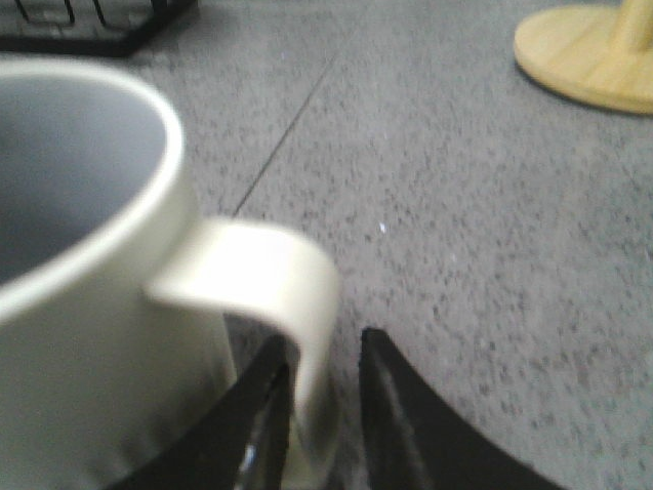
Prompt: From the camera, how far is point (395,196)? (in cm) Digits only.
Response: 22.0

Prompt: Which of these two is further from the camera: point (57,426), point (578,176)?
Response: point (578,176)

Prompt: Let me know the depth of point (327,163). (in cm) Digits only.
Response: 24.1

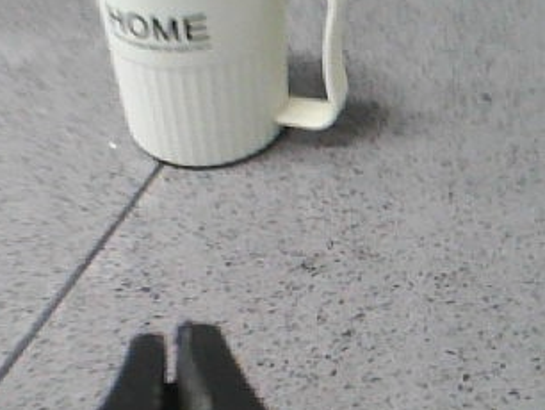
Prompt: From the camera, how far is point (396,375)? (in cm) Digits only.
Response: 30.2

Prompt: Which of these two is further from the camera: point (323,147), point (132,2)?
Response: point (323,147)

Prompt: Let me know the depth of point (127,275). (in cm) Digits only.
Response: 34.3

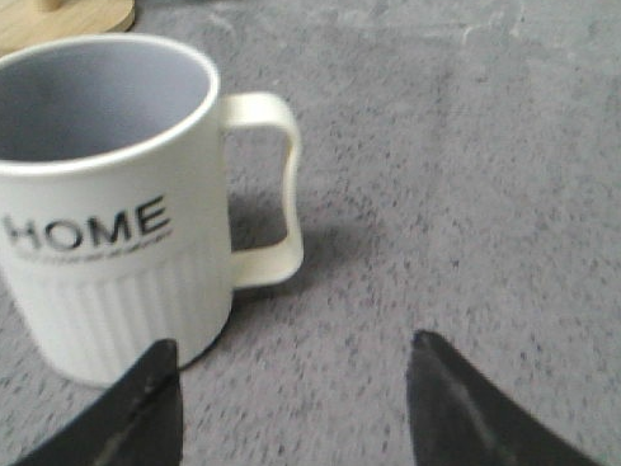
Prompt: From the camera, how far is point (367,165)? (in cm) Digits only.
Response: 32.2

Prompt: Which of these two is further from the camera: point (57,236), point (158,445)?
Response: point (57,236)

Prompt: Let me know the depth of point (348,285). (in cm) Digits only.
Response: 25.8

